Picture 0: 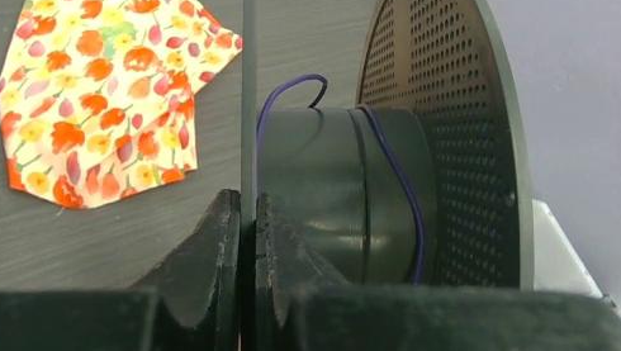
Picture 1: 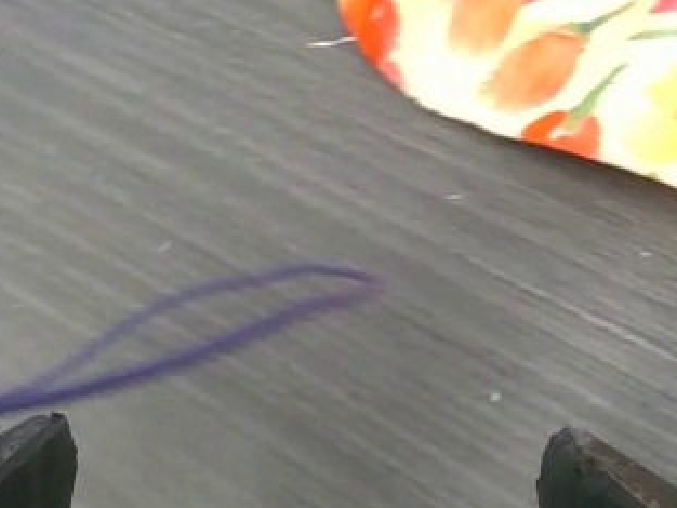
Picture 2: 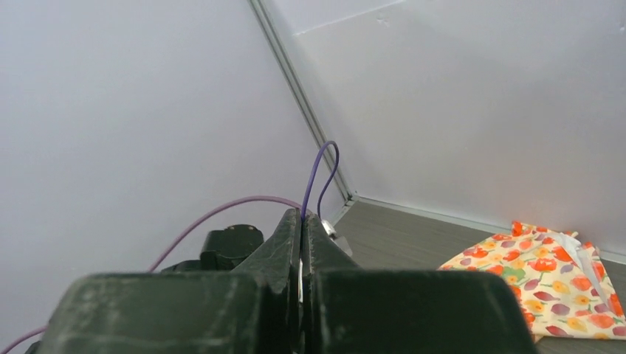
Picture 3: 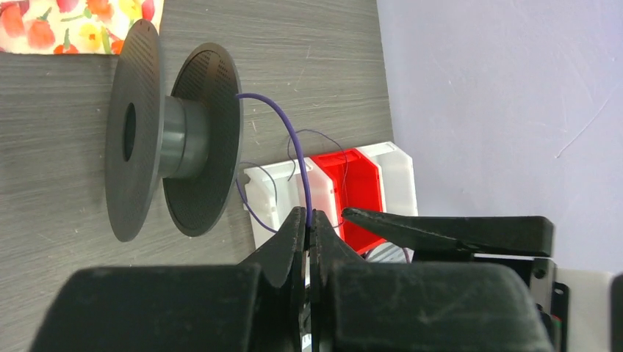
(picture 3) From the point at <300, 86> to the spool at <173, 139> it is 327 millimeters.
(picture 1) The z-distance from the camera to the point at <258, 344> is 233 millimeters.
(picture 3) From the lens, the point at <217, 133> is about 289 millimeters away.
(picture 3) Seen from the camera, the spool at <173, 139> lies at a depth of 280 millimeters.
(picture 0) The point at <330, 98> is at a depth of 841 millimeters.
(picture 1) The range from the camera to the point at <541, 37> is 245 millimeters.
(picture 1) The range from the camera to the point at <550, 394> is 212 millimeters.
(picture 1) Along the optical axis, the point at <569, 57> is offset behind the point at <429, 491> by 32 millimeters.
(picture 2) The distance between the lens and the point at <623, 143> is 534 millimeters.
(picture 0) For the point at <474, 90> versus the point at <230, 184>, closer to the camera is the point at <474, 90>.
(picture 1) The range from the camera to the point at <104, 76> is 284 millimeters.
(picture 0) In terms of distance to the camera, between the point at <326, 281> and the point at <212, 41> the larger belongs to the point at <212, 41>.
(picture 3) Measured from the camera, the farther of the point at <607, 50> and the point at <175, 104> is the point at <607, 50>.
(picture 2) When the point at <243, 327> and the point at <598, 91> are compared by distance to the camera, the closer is the point at <243, 327>.
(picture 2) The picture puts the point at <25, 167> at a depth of 628 millimeters.
